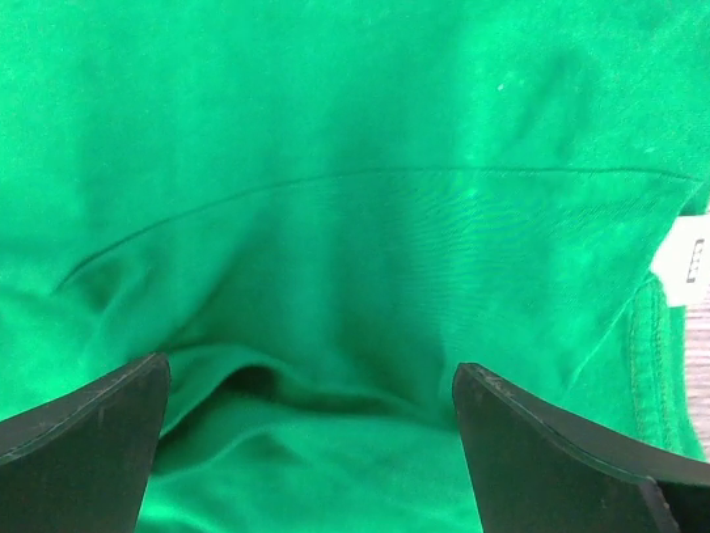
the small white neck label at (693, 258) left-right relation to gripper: right
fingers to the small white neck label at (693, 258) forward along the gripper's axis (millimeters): 40
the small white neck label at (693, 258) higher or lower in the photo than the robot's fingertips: higher
